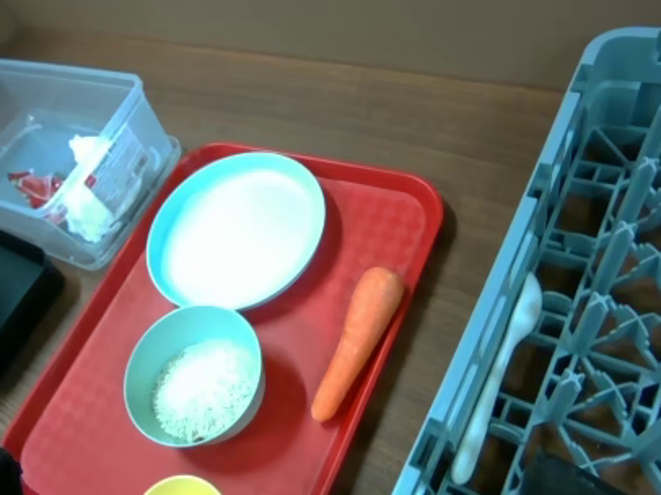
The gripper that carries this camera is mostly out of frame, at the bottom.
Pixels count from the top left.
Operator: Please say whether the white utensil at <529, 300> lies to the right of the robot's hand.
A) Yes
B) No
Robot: A)
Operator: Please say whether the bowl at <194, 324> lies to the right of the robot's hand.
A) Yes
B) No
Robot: B)
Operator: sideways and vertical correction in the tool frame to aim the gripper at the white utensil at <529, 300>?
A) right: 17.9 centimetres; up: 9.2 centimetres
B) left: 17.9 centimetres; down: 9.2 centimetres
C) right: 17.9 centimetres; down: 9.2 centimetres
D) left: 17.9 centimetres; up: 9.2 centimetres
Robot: C)
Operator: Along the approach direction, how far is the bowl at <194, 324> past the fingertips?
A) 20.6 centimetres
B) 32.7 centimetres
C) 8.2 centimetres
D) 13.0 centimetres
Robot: B)
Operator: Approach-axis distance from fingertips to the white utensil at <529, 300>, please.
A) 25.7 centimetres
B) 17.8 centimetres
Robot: A)
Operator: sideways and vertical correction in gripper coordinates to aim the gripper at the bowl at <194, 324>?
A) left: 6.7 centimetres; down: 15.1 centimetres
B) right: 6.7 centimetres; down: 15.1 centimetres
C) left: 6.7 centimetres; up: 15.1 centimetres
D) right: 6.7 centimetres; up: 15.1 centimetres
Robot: A)
